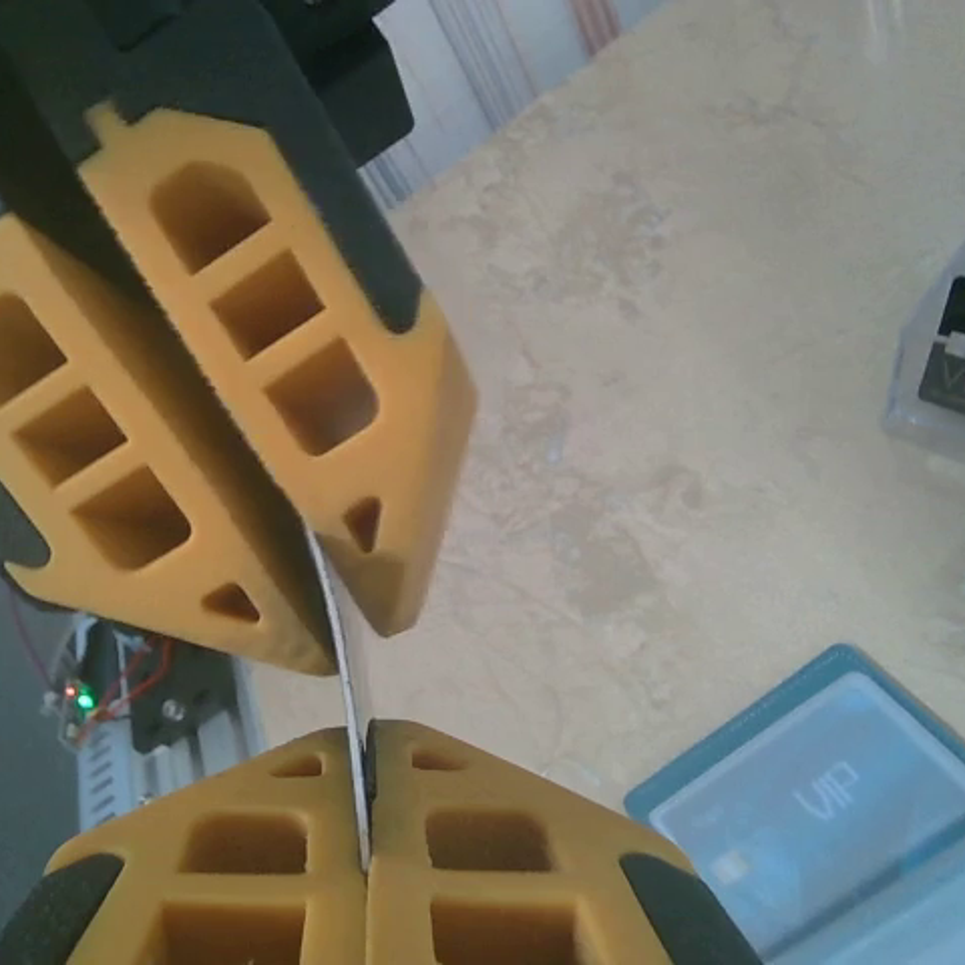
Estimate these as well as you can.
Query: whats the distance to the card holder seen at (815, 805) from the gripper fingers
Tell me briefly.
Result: The card holder seen at (815, 805) lies roughly 24.7 centimetres from the fingertips.
